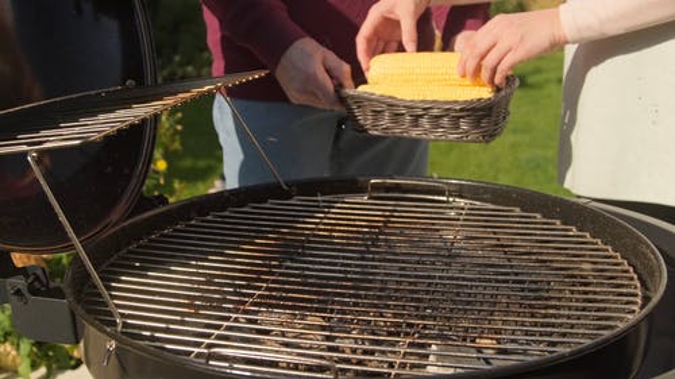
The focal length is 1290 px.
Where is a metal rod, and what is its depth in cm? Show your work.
Location: (73, 238)
Edges: (29, 153), (120, 331)
Size in pixels = sqrt((120 - 29)^2 + (331 - 153)^2) = 200 px
Actual size ≈ 19.3 cm
Depth = focal length * actual size / size in pixels = 1290 * 19.3 / 200 = 124.5 cm
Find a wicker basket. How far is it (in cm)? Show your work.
Location: (431, 115)
Edges: (347, 113), (508, 116)
Size in pixels = sqrt((508 - 347)^2 + (116 - 113)^2) = 161 px
Actual size ≈ 20.6 cm
Depth = focal length * actual size / size in pixels = 1290 * 20.6 / 161 = 165.1 cm
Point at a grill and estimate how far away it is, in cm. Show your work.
Location: (369, 286)
Edges: (85, 290), (640, 286)
Size in pixels = sqrt((640 - 85)^2 + (290 - 286)^2) = 555 px
Actual size ≈ 63.0 cm
Depth = focal length * actual size / size in pixels = 1290 * 63.0 / 555 = 146.4 cm
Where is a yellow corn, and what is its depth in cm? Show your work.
Location: (429, 92)
Edges: (358, 89), (492, 93)
Size in pixels = sqrt((492 - 358)^2 + (93 - 89)^2) = 134 px
Actual size ≈ 17.1 cm
Depth = focal length * actual size / size in pixels = 1290 * 17.1 / 134 = 164.6 cm
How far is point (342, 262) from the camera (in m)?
1.512
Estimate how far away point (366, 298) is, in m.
1.464
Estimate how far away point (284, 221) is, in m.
1.645
